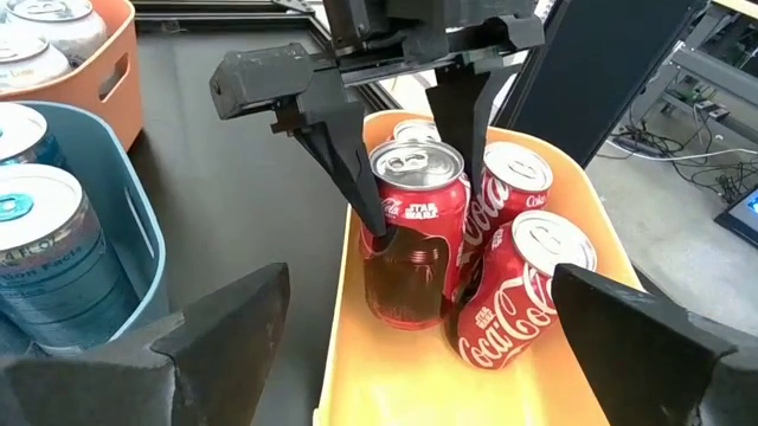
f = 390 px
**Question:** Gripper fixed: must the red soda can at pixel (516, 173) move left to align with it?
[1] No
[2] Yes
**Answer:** 2

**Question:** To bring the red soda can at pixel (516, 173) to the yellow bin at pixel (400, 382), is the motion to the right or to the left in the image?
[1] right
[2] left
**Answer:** 2

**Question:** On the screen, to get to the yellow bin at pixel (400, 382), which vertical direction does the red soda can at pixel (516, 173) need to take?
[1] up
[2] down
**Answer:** 2

